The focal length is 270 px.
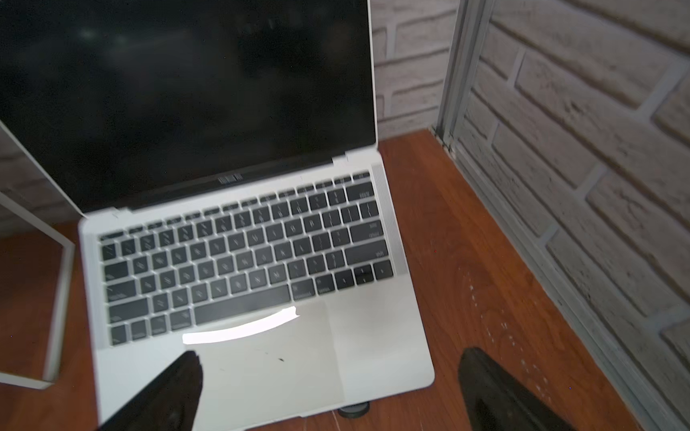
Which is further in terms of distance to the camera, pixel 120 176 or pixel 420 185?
pixel 420 185

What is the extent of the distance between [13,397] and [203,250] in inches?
11.01

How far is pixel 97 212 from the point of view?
263mm

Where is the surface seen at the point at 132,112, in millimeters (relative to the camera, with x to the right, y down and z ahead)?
(-179, -80, 218)

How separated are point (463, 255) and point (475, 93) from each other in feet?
0.783

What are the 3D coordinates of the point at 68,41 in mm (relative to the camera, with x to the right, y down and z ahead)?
(-199, -117, 183)

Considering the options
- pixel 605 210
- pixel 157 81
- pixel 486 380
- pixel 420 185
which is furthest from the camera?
pixel 420 185

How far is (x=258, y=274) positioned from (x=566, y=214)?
34.9 cm

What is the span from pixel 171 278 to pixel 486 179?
44.8 cm

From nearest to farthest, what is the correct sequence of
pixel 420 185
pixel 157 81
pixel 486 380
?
pixel 486 380 → pixel 157 81 → pixel 420 185

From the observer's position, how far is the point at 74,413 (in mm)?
272

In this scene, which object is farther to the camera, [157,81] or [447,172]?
[447,172]

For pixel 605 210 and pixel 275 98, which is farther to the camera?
pixel 605 210

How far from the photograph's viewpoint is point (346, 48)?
22.5 centimetres

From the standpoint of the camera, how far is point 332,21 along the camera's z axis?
0.212m

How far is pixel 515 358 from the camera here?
276mm

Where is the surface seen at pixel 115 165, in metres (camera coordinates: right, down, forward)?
(-0.213, -0.043, 0.240)

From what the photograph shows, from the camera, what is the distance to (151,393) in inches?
2.75

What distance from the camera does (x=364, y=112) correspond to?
10.21 inches

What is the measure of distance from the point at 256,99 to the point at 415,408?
30.0 centimetres

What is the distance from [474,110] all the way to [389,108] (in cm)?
13.4

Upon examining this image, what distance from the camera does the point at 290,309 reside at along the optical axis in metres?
0.258

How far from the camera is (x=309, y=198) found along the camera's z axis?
271 mm
